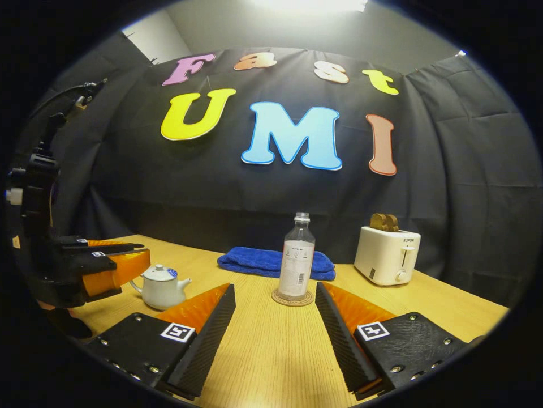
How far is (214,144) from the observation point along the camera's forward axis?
59.3 cm

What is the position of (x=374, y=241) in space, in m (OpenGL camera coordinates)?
(0.279, -0.112, -0.420)

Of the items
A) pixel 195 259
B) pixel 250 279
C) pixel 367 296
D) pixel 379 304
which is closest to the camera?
pixel 379 304

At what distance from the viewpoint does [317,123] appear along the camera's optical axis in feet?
1.967

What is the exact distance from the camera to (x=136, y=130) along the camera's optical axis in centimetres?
58.7

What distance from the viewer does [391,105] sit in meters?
0.620

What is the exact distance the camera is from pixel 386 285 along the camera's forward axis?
0.356 metres

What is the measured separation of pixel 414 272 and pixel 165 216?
92.9 cm

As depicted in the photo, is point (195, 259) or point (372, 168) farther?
point (372, 168)

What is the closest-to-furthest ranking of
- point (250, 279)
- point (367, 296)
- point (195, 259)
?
point (367, 296)
point (250, 279)
point (195, 259)

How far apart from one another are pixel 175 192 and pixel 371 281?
722 millimetres

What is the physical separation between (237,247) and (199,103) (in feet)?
2.243

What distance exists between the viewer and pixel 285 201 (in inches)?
22.97

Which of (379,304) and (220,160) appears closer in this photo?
(379,304)

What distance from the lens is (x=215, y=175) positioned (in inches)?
23.18

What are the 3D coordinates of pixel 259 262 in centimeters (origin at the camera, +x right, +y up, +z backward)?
(-3.3, -17.9, -46.3)

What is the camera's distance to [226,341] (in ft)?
0.547

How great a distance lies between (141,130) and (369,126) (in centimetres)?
99.3

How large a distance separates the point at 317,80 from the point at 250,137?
48.0 cm

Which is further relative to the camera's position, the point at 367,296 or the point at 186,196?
the point at 186,196

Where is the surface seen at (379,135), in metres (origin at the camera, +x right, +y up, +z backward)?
(0.449, 0.331, -0.607)

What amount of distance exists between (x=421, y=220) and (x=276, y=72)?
0.998m

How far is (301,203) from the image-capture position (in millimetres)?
583
